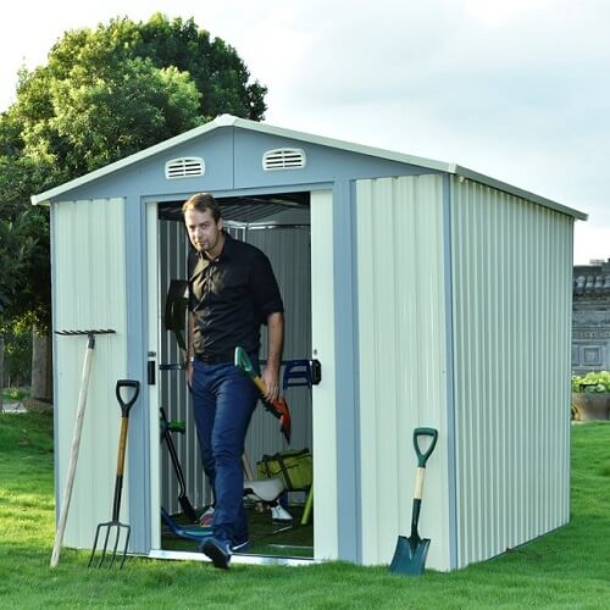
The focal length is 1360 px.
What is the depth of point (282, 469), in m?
9.227
